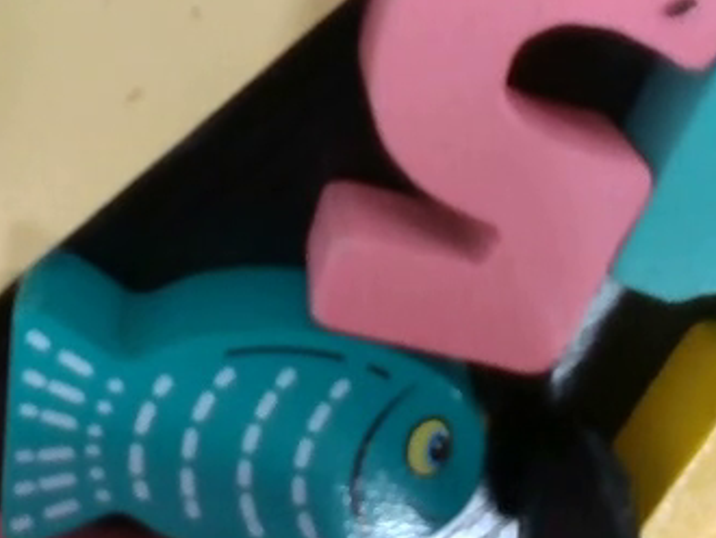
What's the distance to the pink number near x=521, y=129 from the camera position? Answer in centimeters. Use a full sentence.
The camera is separated from the pink number near x=521, y=129 by 10 cm.
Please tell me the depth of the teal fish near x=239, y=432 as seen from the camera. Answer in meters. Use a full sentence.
The camera sees the teal fish near x=239, y=432 at a depth of 0.11 m.
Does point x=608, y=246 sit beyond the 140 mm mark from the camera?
nope
